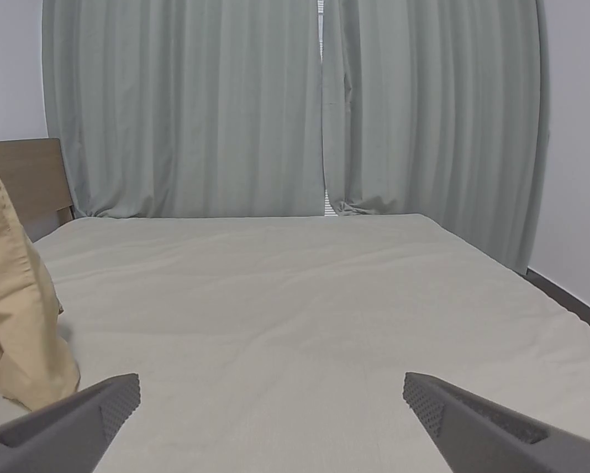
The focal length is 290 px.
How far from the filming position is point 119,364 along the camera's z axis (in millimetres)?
442

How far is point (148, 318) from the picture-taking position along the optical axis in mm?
585

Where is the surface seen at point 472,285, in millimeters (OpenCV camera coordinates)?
(508, 139, 744)

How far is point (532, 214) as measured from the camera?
147.3cm

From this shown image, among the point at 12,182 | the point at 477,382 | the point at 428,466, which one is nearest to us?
the point at 428,466

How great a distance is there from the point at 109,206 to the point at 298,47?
1301 millimetres

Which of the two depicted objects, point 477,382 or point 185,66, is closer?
point 477,382

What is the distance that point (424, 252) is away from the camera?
99.1 centimetres

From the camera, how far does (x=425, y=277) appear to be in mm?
798

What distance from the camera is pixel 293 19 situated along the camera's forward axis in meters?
1.164

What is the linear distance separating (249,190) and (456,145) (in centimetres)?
113.1

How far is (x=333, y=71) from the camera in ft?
4.074

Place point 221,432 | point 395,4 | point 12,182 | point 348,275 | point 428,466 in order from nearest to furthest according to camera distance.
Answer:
point 428,466
point 221,432
point 348,275
point 12,182
point 395,4

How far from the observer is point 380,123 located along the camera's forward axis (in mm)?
1322

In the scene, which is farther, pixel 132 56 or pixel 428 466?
pixel 132 56

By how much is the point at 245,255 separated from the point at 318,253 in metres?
0.247

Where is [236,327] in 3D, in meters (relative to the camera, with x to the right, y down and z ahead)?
(-0.121, 0.189, 0.573)

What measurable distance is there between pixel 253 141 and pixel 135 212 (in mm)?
739

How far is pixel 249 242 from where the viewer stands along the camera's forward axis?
3.532 feet

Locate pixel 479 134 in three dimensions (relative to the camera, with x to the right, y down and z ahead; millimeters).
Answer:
(991, -533, 1341)

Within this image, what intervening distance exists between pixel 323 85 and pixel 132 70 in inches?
38.17

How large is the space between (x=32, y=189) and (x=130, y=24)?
971mm

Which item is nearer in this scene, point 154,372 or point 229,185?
point 154,372
